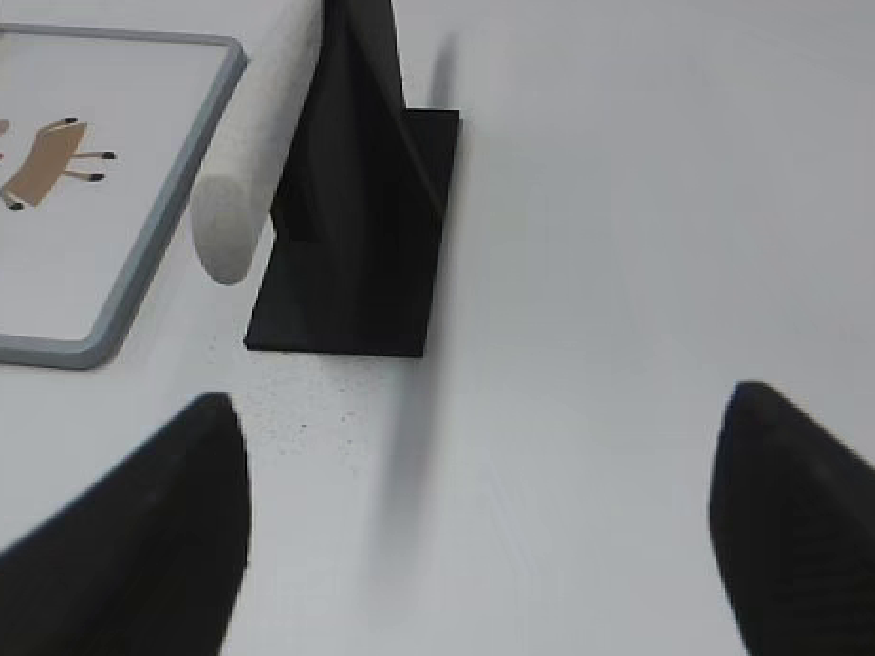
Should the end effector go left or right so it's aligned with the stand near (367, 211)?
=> left
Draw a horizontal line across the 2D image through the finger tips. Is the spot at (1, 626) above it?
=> no
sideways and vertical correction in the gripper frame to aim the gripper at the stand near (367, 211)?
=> 4.8cm left, 7.9cm down
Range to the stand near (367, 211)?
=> about 42.4cm
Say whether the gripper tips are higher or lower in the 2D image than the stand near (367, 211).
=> lower
